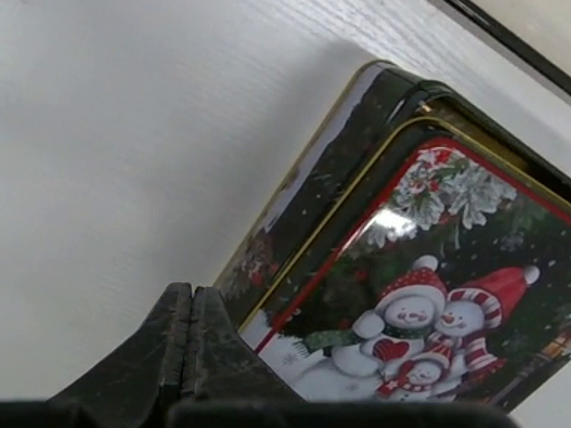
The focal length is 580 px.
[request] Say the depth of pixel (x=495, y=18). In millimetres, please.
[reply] It's roughly 288 millimetres from the lens.
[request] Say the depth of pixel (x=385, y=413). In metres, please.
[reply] Looks like 0.034 metres.
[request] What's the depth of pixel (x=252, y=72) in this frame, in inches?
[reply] The camera is 10.4 inches from pixel (x=252, y=72).
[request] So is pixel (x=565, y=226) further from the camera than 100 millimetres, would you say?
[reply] yep
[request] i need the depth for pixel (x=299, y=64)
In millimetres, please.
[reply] That's 270 millimetres.
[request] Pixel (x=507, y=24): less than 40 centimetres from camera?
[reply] yep
